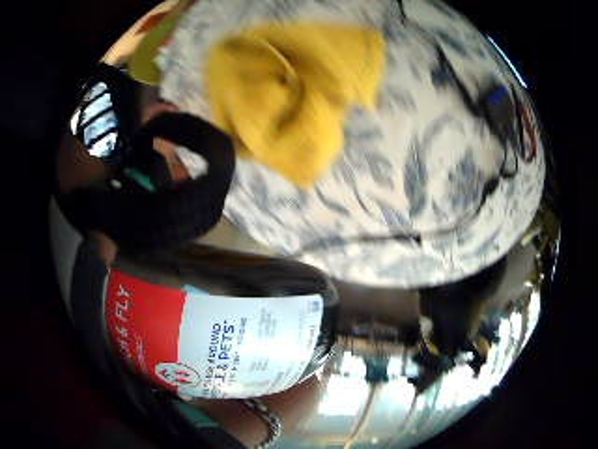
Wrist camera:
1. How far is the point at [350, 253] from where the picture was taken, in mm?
212
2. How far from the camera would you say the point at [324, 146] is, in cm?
11.4
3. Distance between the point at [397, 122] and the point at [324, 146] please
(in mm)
77
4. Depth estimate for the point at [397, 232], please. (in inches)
6.5
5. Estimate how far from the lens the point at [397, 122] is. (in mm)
101
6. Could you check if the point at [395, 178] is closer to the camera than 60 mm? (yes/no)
no
